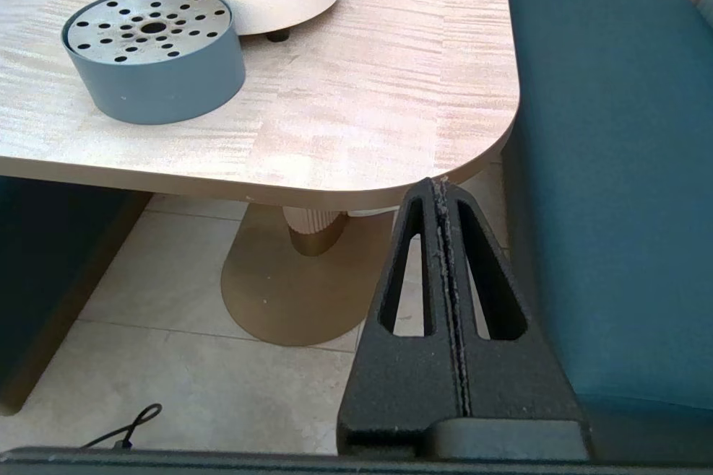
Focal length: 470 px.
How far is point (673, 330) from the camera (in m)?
0.604
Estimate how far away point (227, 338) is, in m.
1.028
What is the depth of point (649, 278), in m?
0.654
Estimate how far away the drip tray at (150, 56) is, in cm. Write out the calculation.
Real span ~ 11.4 cm
Edges: (79, 74), (237, 35)
Span in pixels = sqrt((237 - 79)**2 + (74 - 35)**2) = 163 px
Depth = focal length * real span / span in pixels = 470 * 11.4 / 163 = 32.9 cm
